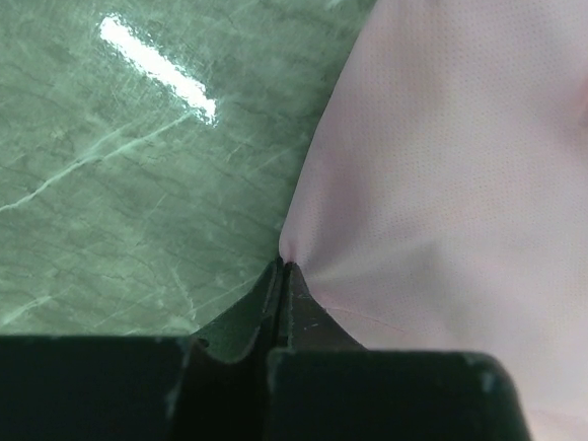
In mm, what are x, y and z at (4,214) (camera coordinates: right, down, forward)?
(-102, -2, 140)

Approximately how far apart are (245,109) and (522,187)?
0.322 feet

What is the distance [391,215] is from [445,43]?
0.185ft

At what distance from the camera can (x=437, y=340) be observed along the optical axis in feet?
0.554

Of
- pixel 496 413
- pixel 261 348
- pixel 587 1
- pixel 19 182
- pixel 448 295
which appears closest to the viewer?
pixel 496 413

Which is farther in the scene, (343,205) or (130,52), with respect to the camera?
(343,205)

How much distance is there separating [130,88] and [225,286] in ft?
0.258

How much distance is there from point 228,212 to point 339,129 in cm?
4.8

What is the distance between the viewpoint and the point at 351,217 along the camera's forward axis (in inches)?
5.51

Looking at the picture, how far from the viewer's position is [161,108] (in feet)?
0.406

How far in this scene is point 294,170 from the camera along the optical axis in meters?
0.134

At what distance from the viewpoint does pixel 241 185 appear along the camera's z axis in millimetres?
137

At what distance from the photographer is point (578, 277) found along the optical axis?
15.5 cm

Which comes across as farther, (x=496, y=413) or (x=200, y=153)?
(x=200, y=153)

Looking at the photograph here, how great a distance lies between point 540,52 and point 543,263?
7.9 cm

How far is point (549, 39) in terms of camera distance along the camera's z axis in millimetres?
114

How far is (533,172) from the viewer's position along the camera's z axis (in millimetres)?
134

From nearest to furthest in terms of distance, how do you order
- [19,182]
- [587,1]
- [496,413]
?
[496,413]
[587,1]
[19,182]

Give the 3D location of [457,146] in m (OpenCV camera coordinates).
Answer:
(0.054, -0.024, 0.129)

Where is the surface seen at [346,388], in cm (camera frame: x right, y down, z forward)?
(0.4, 1.3, 3.1)

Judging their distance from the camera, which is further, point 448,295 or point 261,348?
point 448,295

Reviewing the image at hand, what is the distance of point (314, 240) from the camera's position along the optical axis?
0.145 meters
